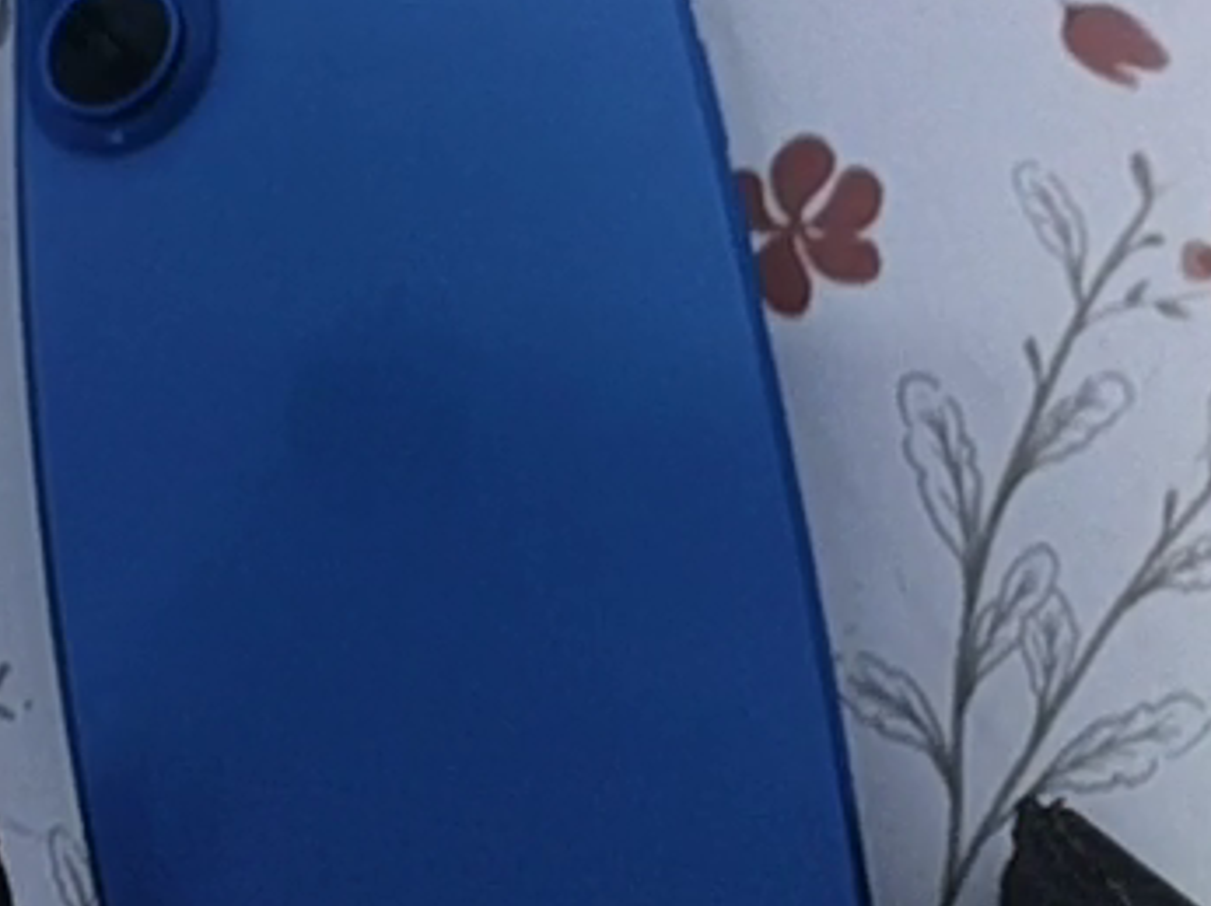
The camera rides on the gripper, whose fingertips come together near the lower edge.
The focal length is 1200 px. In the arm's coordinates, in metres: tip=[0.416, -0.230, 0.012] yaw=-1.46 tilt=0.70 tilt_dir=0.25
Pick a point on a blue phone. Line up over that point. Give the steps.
Blue phone: at (449, 669)
Going straight down, the gripper lands at: (514, 877)
Gap right in the picture ≈ -0.005 m
Gap up in the picture ≈ 0.020 m
Picture right, in the arm's axes = (cos(yaw), sin(yaw)) = (cos(-1.46), sin(-1.46)) = (0.111, -0.994)
Picture up, in the arm's axes = (-sin(yaw), cos(yaw)) = (0.994, 0.111)
Move = gap right × picture right + gap up × picture up = -0.005 × (0.111, -0.994) + 0.020 × (0.994, 0.111) = (0.019, 0.007) m
Target = tip + move = (0.416, -0.230) + (0.019, 0.007) = (0.435, -0.223) m
Length of the move = √(0.019² + 0.007²) = 0.02025 m
Lined up before moving (within 0.02 m)? 0.02025 ≥ 0.02, so no
